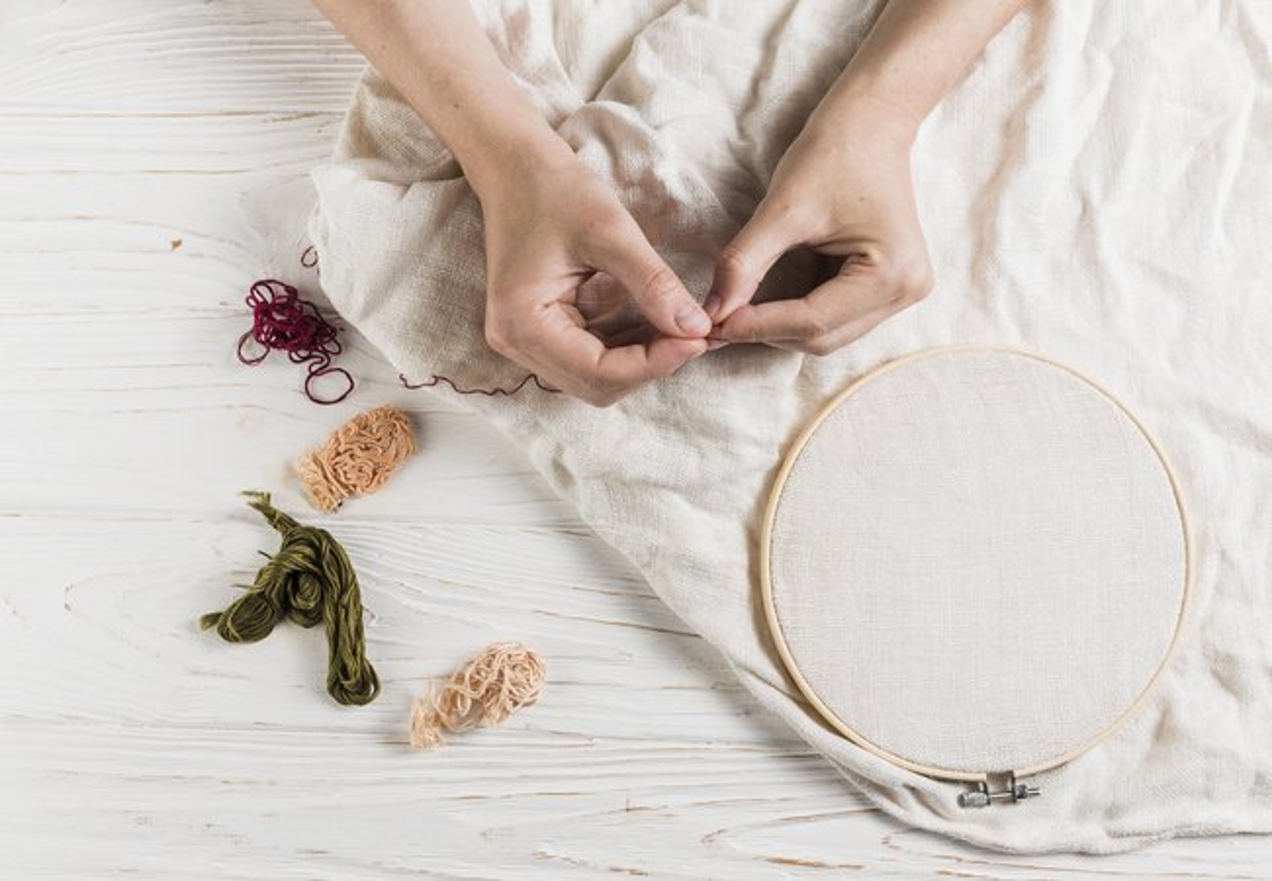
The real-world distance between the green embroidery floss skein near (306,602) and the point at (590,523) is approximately 14.0 cm.
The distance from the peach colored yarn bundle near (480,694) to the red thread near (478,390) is 14.3 cm.
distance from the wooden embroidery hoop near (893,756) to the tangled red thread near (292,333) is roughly 35.3 cm
